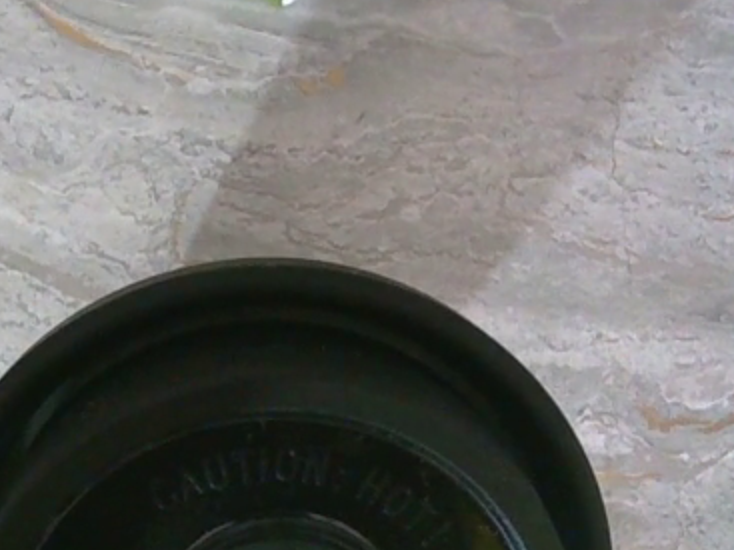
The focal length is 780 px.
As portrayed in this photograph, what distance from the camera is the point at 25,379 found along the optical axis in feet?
0.282

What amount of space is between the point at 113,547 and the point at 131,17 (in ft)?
0.471

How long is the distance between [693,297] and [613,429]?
0.134 feet

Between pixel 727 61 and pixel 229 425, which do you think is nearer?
pixel 229 425

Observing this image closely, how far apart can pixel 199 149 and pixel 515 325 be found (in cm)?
9.4

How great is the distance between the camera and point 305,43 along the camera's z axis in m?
0.196

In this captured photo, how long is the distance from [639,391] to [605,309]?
0.083ft

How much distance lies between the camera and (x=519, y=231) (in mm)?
210

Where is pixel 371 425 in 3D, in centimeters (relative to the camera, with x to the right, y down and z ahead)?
(0.0, 1.6, 8.2)

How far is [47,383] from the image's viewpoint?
0.284 ft

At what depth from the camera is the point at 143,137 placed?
0.626ft

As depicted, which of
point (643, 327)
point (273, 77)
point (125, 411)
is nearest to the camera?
point (125, 411)

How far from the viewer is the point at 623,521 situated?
22.5 centimetres

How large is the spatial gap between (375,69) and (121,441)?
0.463 feet

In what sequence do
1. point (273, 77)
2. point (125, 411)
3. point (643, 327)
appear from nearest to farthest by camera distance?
point (125, 411), point (273, 77), point (643, 327)

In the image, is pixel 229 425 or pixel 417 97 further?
pixel 417 97

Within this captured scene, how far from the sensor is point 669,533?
0.228 meters

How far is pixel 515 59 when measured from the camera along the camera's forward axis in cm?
20.5

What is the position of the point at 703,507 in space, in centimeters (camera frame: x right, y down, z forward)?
(9.5, 6.6, 22.8)

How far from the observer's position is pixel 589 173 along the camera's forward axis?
0.212 metres

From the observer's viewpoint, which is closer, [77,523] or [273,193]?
[77,523]

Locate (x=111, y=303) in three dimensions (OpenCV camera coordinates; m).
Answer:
(-0.030, 0.003, 0.089)
